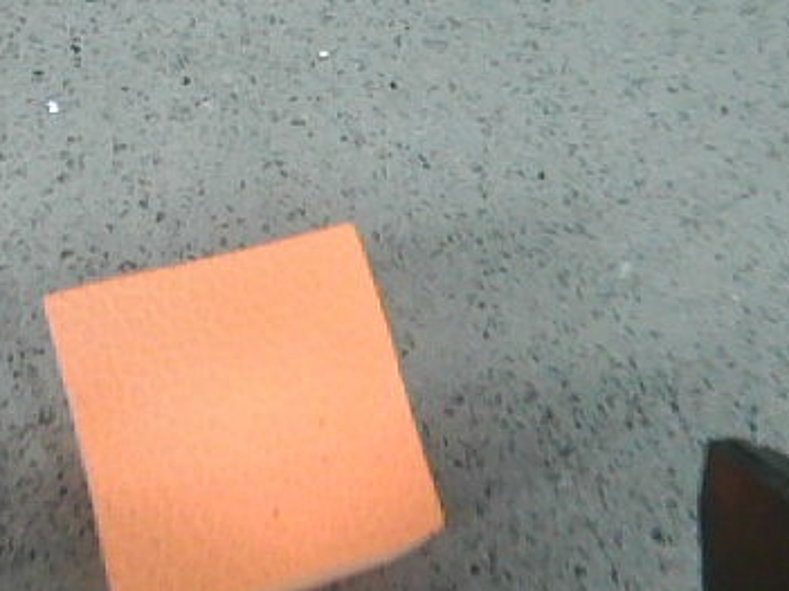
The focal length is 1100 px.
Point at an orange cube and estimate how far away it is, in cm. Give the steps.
Position in the image: (259, 470)
Opposite edges: (86, 471), (405, 394)
Apparent size = sqrt((405 - 86)**2 + (471 - 394)**2) = 328 px
True size ~ 5.7 cm
Distance from the camera = focal length * true size / apparent size = 1100 * 5.7 / 328 = 19.1 cm
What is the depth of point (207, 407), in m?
0.193
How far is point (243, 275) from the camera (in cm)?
20.3
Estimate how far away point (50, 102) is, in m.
0.278
